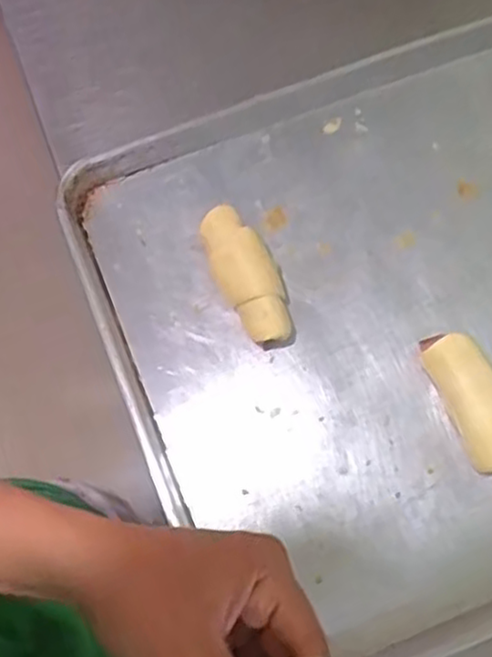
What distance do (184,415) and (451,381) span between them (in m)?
0.186

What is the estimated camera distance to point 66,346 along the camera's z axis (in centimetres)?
199.1

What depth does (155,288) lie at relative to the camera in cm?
53.4

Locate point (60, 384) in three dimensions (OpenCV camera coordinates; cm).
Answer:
(-51.5, 15.5, 198.2)

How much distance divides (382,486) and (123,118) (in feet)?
1.180

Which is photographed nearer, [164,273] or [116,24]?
[164,273]

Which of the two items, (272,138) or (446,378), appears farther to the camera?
(272,138)

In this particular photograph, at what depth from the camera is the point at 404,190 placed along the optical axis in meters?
0.559

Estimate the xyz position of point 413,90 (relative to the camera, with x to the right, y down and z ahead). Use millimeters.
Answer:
(134, -190, 580)

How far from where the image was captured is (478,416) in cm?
47.8

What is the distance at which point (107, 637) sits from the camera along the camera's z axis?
30.7cm

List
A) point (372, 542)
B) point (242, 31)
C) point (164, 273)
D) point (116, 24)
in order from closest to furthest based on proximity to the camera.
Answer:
point (372, 542) < point (164, 273) < point (116, 24) < point (242, 31)

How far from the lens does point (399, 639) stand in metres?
0.463

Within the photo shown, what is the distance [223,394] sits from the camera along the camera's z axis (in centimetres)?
51.6

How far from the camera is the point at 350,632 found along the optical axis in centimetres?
46.2

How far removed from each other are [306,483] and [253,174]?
0.239m

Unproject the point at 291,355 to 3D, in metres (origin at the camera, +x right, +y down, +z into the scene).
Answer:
(0.033, 0.020, 0.522)

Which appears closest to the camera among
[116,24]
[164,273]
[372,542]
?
[372,542]

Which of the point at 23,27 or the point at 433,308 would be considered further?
the point at 23,27

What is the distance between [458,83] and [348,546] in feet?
1.215

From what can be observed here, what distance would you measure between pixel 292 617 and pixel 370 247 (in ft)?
1.009

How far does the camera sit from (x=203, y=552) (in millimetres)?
323

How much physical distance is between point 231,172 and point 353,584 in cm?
31.5
